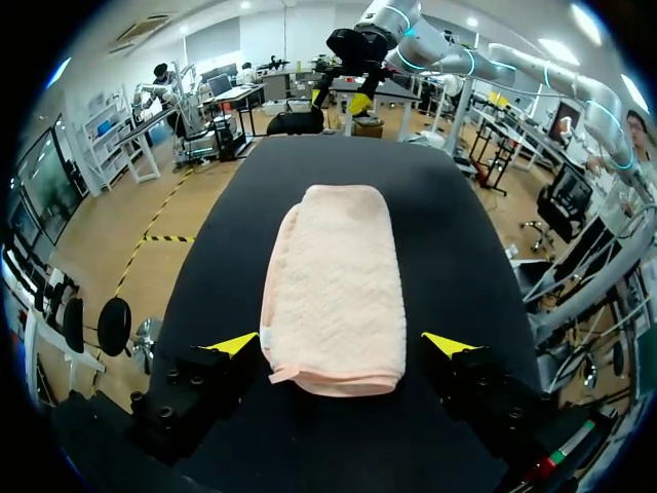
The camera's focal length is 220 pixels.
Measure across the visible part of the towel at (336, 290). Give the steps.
Real span ≈ 20.5 cm
Edge pixels: (265, 290), (400, 290)
Apparent span = 400 − 265 = 135 px
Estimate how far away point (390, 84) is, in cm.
156.7
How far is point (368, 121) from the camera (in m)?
1.94
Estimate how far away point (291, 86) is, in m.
2.78
